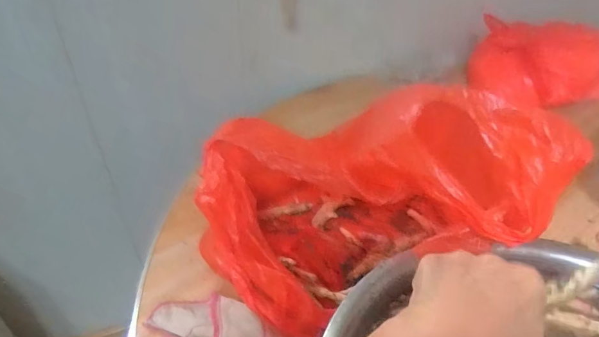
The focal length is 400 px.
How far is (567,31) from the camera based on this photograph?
921mm

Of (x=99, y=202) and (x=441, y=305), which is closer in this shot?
(x=441, y=305)

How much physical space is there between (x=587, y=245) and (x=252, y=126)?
47.5 centimetres

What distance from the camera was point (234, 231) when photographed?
0.39 meters

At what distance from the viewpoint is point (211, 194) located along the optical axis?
39.4 centimetres

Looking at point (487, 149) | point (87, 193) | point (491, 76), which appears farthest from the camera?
point (87, 193)

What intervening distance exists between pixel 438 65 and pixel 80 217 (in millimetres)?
1079

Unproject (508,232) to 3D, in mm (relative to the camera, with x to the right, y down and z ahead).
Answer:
(185, 57, 352)

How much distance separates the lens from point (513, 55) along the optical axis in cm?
92.5

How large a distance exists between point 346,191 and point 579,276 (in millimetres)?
244

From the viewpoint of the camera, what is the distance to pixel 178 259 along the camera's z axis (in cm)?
52.1

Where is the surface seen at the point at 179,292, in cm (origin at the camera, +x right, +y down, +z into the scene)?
(-14.8, 15.4, 49.0)

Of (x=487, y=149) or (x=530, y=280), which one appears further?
(x=487, y=149)

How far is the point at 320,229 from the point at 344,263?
0.202 feet

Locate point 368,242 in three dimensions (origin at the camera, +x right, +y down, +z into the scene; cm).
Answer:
(9.6, 10.3, 55.1)

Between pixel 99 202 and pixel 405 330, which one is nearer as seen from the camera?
pixel 405 330

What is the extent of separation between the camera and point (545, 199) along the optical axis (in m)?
0.33

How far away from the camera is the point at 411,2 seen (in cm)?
105.9

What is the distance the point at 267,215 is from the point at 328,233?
0.293ft

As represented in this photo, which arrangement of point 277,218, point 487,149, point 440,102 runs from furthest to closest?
point 277,218 > point 440,102 > point 487,149

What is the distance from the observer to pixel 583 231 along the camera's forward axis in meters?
0.56

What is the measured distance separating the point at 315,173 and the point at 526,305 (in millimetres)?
272

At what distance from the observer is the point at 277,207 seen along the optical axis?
0.58 m
